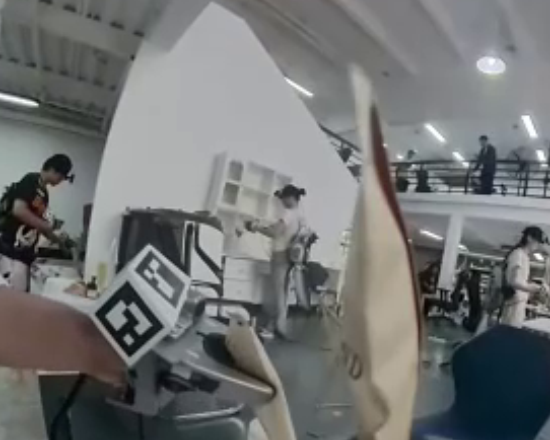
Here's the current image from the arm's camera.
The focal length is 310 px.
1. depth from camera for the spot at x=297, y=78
353.4 inches
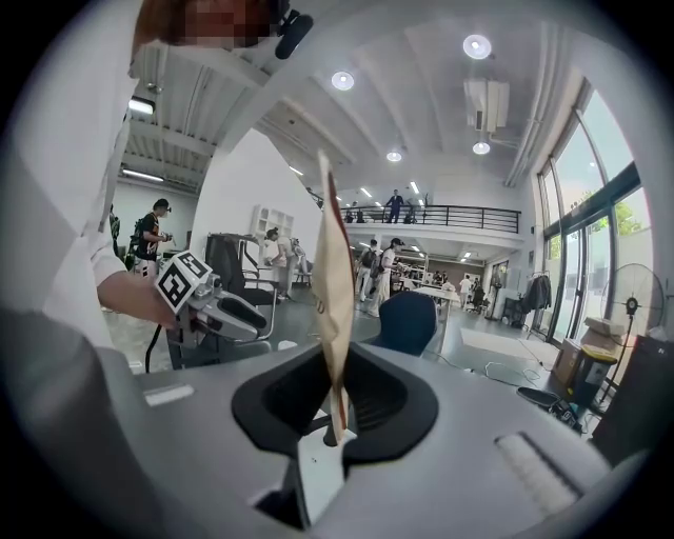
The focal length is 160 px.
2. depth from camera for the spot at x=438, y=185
210.2 inches
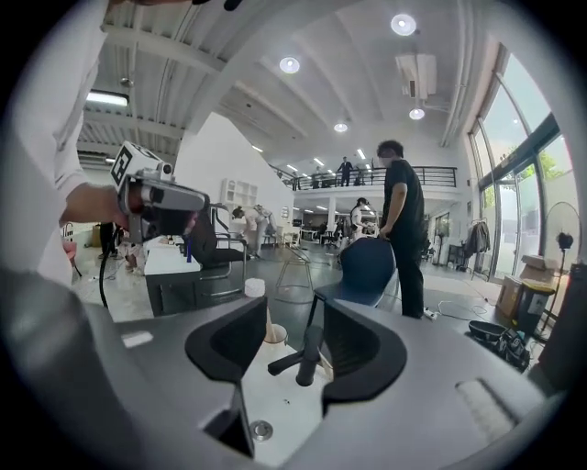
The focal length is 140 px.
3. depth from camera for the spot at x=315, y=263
127.1 inches
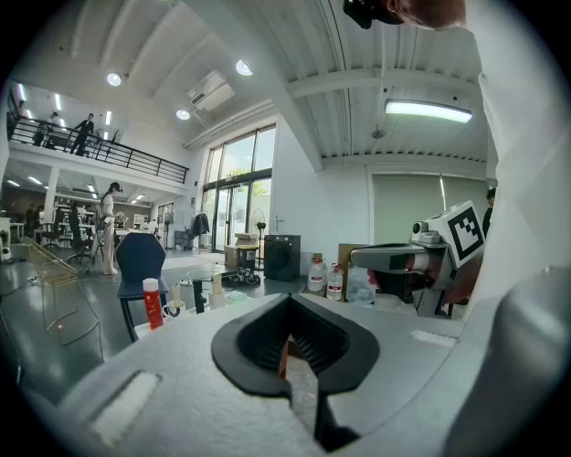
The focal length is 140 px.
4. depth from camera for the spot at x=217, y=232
188.4 inches
